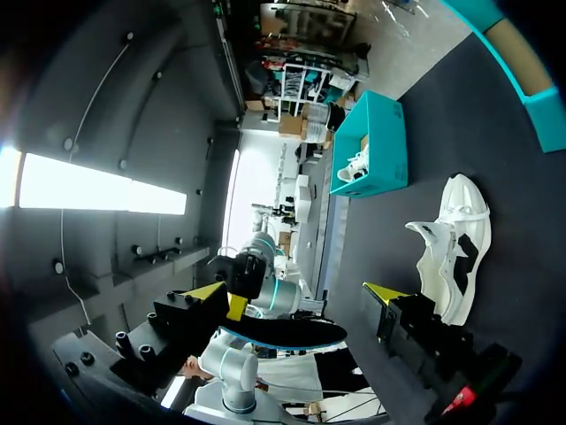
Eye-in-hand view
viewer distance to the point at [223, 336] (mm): 499
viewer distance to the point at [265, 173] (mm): 4843
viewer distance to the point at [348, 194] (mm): 749
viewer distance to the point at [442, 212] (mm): 251
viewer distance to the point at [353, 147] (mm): 817
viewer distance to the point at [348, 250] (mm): 864
